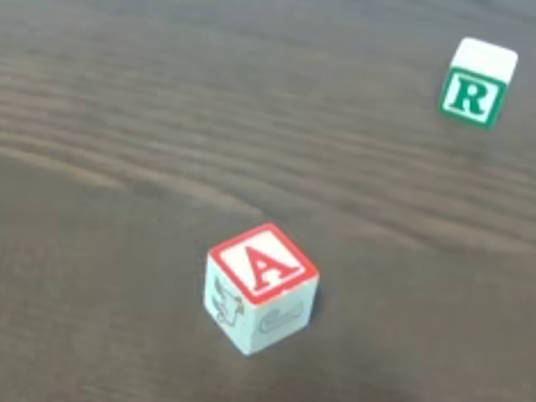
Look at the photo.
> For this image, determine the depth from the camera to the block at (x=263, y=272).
26.2 centimetres
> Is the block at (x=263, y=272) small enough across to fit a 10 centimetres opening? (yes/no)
Yes
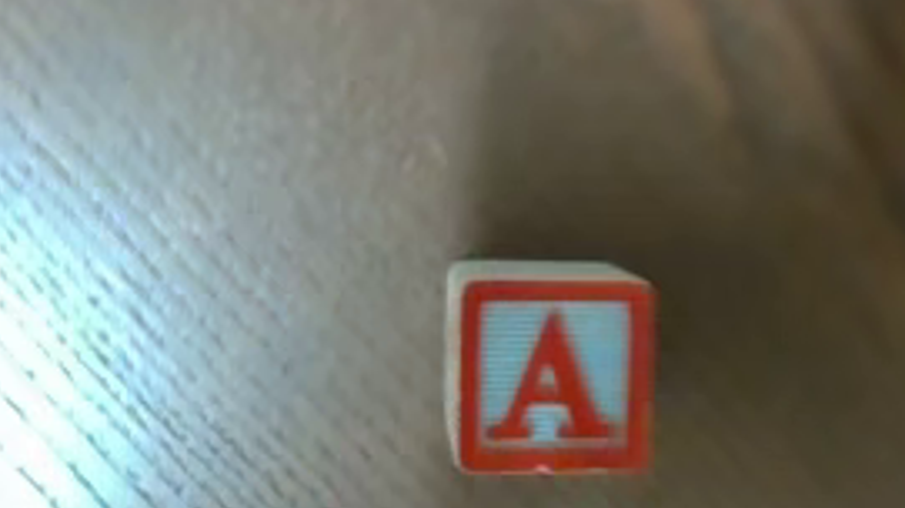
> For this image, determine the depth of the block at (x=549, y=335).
16.6 centimetres
